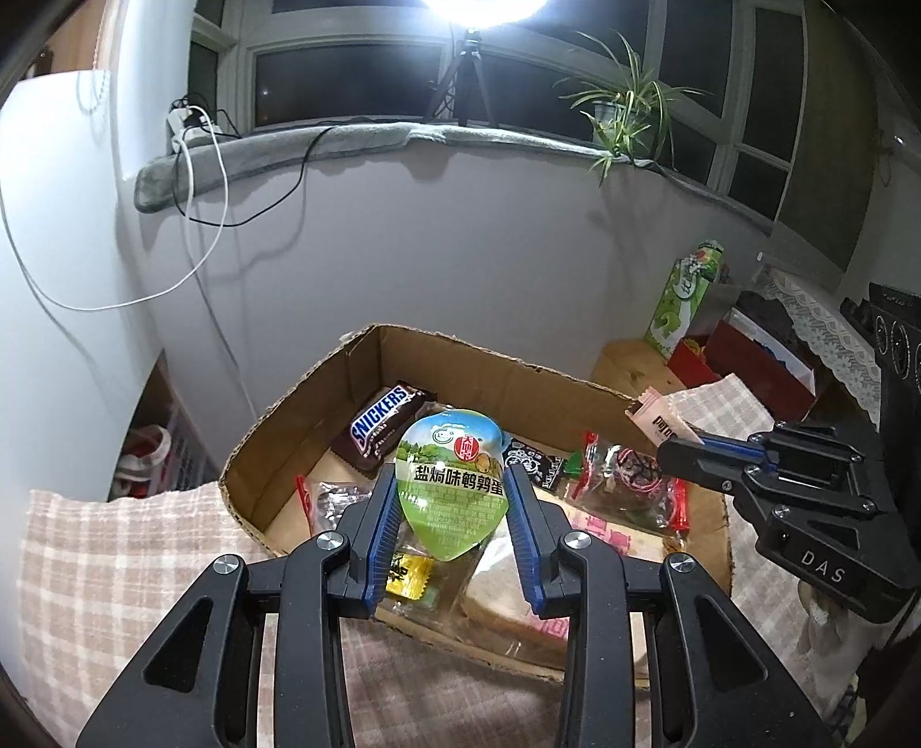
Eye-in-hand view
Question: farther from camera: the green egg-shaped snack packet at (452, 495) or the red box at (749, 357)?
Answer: I think the red box.

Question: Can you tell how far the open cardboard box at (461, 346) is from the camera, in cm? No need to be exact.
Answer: Roughly 24 centimeters.

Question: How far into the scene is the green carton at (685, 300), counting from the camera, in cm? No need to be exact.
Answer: Roughly 70 centimeters.

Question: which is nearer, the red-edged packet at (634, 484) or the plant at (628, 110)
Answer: the red-edged packet

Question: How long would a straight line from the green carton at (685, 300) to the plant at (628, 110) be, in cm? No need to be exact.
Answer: About 47 centimeters apart.

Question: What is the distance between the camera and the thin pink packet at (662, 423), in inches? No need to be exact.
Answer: Its depth is about 6 inches.

